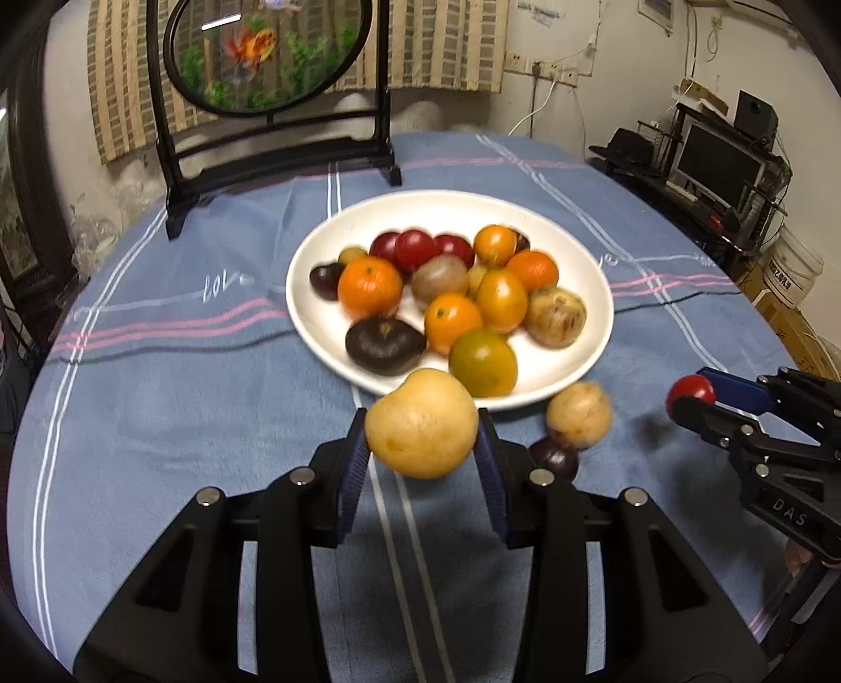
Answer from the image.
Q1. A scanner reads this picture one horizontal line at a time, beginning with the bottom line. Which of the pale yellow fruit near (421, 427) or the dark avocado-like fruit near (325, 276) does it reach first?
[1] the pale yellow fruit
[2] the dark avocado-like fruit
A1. 1

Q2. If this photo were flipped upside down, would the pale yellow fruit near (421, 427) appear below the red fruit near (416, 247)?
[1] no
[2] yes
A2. 1

